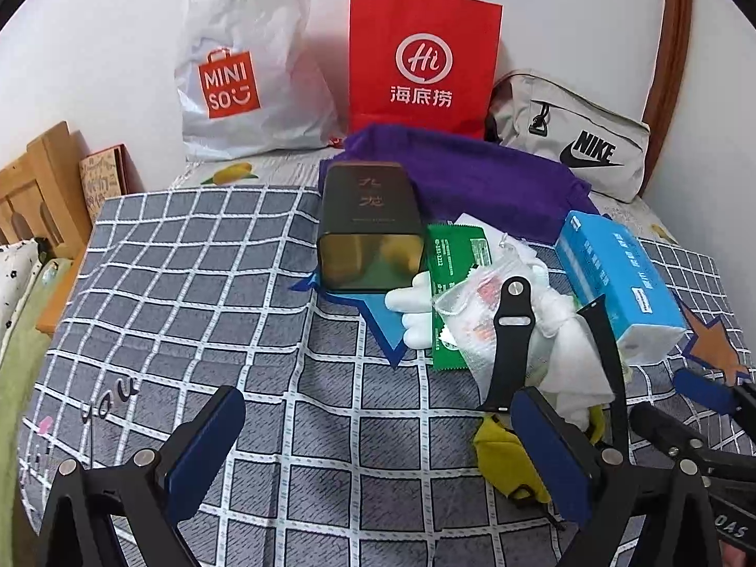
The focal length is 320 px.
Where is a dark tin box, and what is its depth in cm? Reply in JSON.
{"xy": [369, 228], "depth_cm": 22.3}
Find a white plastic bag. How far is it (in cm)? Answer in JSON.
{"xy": [244, 66], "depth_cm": 30.9}
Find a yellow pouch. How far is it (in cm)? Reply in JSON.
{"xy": [509, 462], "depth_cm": 15.2}
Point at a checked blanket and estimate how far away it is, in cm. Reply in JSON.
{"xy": [260, 300], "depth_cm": 24.8}
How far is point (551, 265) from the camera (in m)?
0.307
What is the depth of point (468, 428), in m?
0.185
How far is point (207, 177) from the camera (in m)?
0.395
